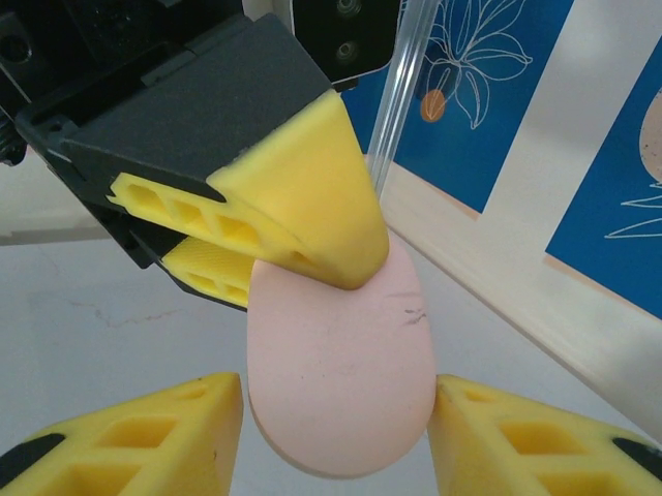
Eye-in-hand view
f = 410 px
Query: Say which is nearer to the lens: pixel [455, 75] or pixel [378, 402].
Result: pixel [378, 402]
Query: Is pixel [533, 296] more in the foreground than pixel [613, 93]?
Result: no
Query: Which is at a greater distance from the camera, pixel [297, 286] or pixel [160, 317]?
Result: pixel [160, 317]
